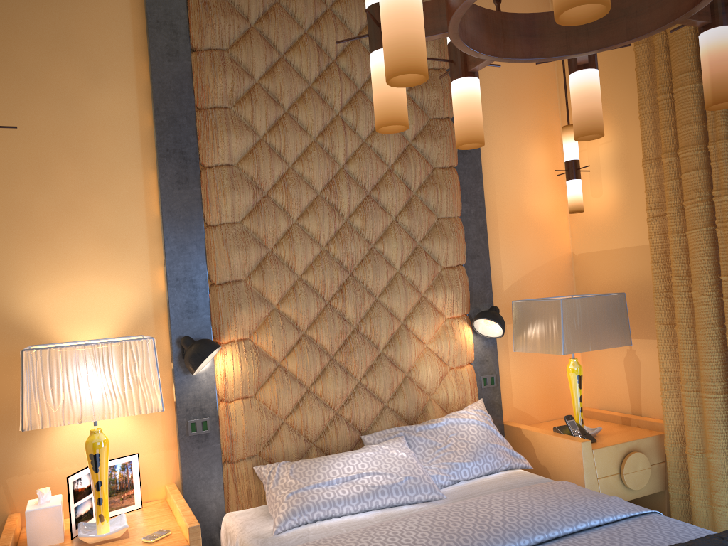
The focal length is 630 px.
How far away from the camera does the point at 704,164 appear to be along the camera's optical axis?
307 centimetres

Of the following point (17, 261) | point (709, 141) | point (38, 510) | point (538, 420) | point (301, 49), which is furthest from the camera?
point (538, 420)

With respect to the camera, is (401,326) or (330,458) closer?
(330,458)

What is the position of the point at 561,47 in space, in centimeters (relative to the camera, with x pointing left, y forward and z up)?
(-55, 176, 66)

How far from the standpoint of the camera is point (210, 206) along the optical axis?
3.12 metres

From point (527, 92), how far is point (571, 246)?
41.0 inches

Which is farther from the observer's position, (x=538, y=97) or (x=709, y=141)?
(x=538, y=97)

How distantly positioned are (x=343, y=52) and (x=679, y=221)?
1.98 meters

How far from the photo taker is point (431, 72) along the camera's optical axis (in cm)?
369

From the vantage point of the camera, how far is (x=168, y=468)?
3.05m

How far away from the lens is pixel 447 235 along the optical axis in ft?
12.0

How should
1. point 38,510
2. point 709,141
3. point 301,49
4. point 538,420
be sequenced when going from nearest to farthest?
point 38,510 → point 709,141 → point 301,49 → point 538,420

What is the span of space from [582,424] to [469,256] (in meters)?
1.16

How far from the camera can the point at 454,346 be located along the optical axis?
364 cm

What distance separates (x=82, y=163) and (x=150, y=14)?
808mm

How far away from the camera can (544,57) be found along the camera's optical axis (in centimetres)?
176

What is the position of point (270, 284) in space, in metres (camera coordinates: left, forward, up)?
(0.48, 3.21, 0.01)

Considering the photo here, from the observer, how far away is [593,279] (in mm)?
4023

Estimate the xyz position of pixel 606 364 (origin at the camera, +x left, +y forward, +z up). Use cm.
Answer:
(-153, 397, -49)

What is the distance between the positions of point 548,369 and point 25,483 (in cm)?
298

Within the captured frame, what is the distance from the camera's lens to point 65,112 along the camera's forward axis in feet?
9.65

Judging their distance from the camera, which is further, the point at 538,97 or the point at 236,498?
the point at 538,97

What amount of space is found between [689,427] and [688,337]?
0.46 m
